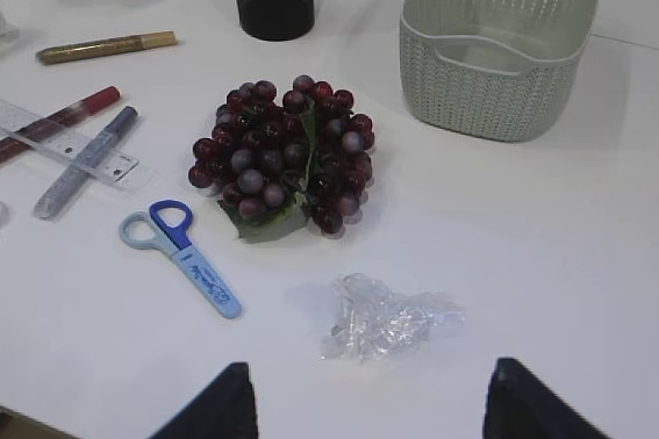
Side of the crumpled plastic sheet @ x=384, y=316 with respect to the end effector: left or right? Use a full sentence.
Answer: To line up with the crumpled plastic sheet, the gripper must shift right.
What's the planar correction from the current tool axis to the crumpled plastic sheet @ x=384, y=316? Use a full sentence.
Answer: To line the gripper up with the crumpled plastic sheet @ x=384, y=316 in its own frame, it should move 1.4 centimetres right and 12.4 centimetres down.
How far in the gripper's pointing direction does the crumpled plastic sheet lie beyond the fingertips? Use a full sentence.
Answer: The approach depth from the fingertips to the crumpled plastic sheet is about 23.6 centimetres.
